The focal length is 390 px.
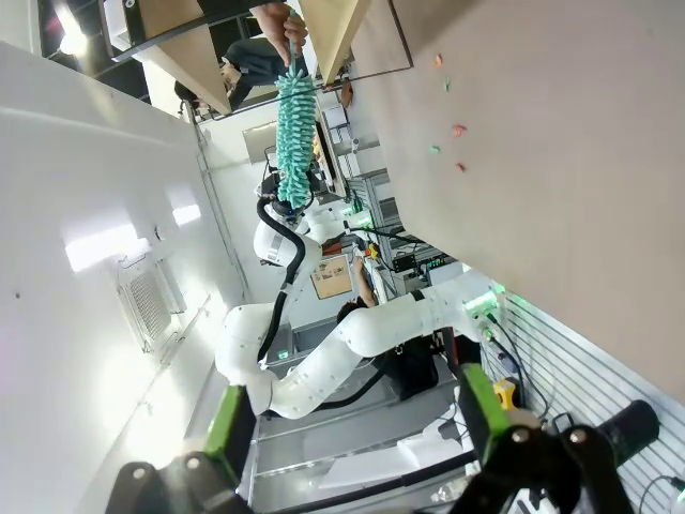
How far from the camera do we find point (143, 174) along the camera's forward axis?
347.8 cm

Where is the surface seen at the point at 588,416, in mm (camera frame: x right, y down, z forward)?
(474, 293, 593)

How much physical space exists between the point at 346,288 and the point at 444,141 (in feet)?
9.347

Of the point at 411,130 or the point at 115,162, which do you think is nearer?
the point at 411,130

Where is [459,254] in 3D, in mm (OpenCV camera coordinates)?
(224, -18, 709)

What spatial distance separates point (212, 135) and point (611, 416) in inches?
248.04

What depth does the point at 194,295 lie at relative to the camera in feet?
13.147

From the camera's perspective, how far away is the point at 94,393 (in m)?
1.844

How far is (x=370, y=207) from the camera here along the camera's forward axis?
7.487 ft

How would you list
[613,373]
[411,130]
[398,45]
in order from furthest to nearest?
[411,130] > [398,45] > [613,373]

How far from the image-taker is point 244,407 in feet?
0.402

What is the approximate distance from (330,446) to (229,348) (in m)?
3.411

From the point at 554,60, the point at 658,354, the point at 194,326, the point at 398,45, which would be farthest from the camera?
the point at 194,326

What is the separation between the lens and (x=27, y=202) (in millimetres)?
1643

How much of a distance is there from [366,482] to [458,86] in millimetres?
887

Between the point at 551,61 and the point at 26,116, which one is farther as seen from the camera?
the point at 26,116

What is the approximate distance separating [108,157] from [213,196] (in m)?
3.212

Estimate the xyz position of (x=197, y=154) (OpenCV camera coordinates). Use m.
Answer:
(-2.290, -1.726, 5.637)

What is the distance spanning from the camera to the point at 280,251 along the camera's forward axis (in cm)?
96.2

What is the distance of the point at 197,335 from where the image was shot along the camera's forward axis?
12.358ft

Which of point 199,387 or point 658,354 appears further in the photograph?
point 199,387

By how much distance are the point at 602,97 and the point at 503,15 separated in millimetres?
153

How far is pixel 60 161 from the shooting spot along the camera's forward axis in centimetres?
203.8
